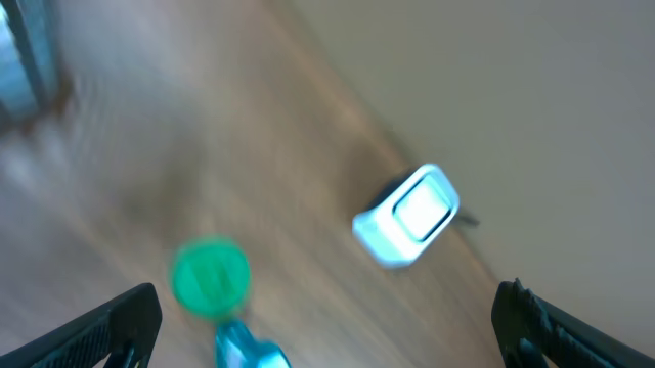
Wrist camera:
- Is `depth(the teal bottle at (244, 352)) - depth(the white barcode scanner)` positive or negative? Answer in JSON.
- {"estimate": "negative"}
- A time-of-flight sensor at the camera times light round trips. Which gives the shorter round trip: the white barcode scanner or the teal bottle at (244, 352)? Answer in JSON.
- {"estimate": "the teal bottle"}
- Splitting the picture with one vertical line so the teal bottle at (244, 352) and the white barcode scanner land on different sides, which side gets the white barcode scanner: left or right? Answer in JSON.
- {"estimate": "right"}
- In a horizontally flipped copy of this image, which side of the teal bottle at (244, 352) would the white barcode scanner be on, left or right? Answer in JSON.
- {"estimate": "left"}
